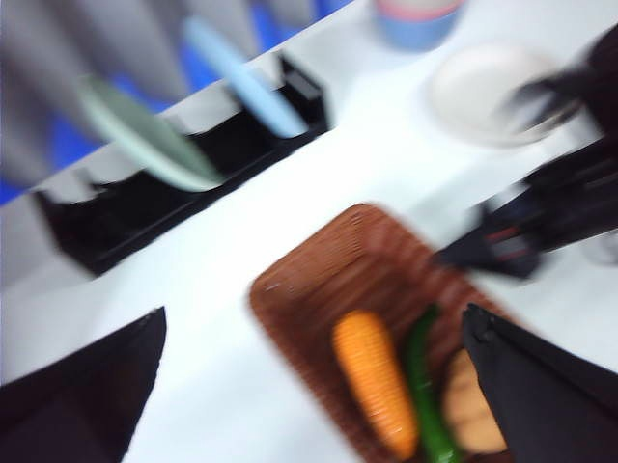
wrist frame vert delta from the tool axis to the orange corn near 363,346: Down by 0.182 m
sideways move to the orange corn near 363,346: Right by 0.046 m
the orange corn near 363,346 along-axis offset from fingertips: 0.245 m
